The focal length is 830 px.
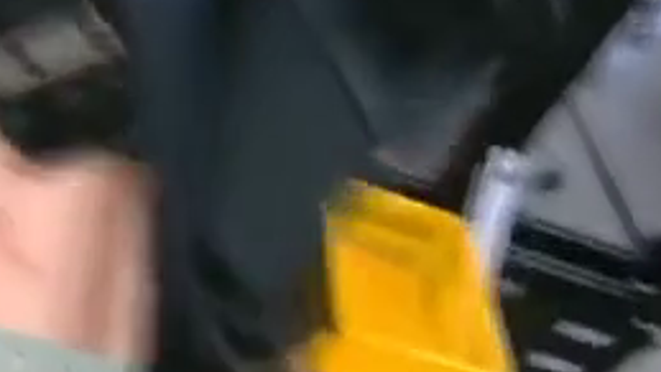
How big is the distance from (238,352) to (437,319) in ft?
1.620

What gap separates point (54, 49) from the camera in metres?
0.182

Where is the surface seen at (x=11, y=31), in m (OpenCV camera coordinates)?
(-0.070, -0.034, 0.179)

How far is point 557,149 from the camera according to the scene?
300.9 centimetres

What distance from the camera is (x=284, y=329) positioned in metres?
0.104

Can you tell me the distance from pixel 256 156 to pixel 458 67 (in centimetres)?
4.9

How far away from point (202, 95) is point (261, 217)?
19 mm

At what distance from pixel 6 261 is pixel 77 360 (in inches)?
8.89

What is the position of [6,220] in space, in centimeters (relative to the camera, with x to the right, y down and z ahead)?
(-20.1, 2.0, 49.1)

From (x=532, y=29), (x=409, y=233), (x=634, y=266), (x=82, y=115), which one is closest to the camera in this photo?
(x=532, y=29)

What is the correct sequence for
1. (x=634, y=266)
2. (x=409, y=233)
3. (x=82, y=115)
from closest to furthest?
(x=82, y=115) → (x=409, y=233) → (x=634, y=266)

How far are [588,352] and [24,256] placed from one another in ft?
1.620

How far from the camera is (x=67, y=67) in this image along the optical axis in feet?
0.608

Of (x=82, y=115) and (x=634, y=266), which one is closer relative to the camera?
(x=82, y=115)

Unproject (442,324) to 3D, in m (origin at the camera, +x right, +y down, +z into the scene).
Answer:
(0.075, 0.096, 0.575)

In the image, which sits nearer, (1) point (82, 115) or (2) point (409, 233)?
(1) point (82, 115)

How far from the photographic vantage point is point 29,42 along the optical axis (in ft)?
0.593

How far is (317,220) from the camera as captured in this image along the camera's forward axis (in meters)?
0.113

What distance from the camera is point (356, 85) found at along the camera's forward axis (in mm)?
124

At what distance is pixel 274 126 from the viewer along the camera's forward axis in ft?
0.361

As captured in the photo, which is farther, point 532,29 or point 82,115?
point 82,115

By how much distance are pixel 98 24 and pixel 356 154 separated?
8.5 centimetres

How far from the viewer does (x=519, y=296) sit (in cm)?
70.8
